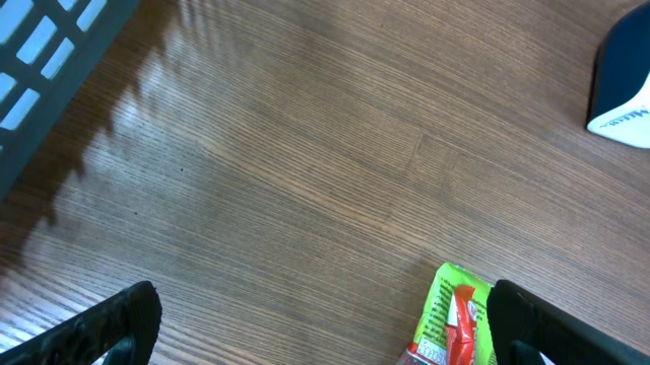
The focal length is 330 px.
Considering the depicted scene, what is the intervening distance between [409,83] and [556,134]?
155 mm

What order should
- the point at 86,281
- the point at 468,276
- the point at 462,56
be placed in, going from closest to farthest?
the point at 86,281 → the point at 468,276 → the point at 462,56

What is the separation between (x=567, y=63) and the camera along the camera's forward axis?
1.080ft

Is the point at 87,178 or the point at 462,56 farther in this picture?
the point at 462,56

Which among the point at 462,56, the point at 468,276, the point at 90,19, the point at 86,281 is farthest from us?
the point at 462,56

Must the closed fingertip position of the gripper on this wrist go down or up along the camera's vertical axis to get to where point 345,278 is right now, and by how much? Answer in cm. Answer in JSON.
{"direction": "down", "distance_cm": 4.2}

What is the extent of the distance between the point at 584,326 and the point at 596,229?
322mm

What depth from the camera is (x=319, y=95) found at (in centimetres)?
27.7

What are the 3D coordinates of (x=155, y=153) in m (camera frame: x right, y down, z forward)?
(-0.129, -0.023, 0.247)

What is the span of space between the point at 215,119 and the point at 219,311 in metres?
0.15

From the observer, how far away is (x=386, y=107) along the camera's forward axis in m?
0.29

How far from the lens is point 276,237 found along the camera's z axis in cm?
25.6

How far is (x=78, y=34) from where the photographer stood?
0.20 meters

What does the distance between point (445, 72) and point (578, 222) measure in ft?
0.62

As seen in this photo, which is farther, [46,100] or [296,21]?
[296,21]

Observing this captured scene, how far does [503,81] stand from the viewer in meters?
0.31

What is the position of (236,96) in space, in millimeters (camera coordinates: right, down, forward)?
(-73, -70, 264)

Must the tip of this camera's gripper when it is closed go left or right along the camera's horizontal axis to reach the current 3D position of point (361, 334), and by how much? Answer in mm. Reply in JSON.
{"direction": "right", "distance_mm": 28}

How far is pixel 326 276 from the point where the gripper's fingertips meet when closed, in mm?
169

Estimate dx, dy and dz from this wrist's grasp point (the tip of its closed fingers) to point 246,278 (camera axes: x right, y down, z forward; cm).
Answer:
(-6.0, 3.8, 15.3)

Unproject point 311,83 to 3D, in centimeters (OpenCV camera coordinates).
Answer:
(-1.3, -8.4, 27.7)

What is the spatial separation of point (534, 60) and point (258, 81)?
0.27 m

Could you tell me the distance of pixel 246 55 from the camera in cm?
27.0

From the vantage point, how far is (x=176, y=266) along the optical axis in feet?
0.79

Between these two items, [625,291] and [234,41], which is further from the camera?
[625,291]

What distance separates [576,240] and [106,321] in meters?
0.37

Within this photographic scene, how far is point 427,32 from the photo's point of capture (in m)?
0.30
